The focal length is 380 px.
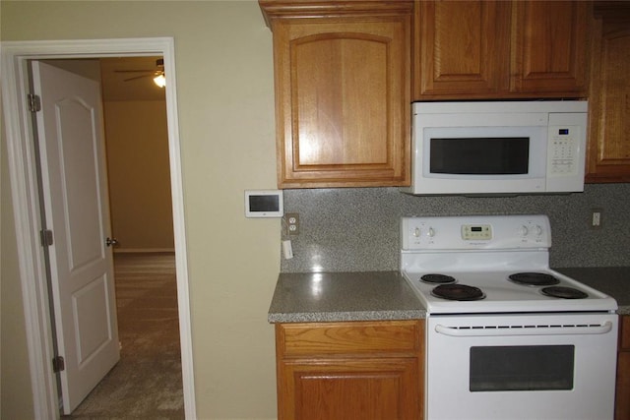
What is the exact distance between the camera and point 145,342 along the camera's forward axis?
3.22 m

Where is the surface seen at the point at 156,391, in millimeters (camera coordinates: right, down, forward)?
(-1040, 1192, 2520)

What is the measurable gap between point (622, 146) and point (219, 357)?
2218 mm

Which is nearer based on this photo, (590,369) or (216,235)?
(590,369)

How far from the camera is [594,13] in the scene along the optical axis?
5.43 feet

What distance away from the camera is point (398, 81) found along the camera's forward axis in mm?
1671

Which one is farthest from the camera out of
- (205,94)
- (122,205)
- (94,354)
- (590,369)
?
(122,205)

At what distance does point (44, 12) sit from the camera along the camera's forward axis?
1.91 meters

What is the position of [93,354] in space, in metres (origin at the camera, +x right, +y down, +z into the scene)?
(-1.48, 0.96, 2.56)

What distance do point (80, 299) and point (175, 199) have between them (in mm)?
1047

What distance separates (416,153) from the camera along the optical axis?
65.1 inches

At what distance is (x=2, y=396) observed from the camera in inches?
80.7

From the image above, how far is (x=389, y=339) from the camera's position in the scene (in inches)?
60.8

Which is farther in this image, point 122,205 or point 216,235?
point 122,205

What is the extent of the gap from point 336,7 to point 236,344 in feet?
5.63

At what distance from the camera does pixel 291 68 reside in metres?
1.66

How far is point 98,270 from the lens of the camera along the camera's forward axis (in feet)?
8.59

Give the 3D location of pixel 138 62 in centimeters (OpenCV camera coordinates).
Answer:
(-200, -167, 435)

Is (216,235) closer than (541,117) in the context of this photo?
No

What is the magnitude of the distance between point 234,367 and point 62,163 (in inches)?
61.0

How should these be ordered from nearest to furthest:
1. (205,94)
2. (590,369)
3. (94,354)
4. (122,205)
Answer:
(590,369)
(205,94)
(94,354)
(122,205)

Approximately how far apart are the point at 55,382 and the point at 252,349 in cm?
120

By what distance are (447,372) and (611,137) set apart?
50.5 inches
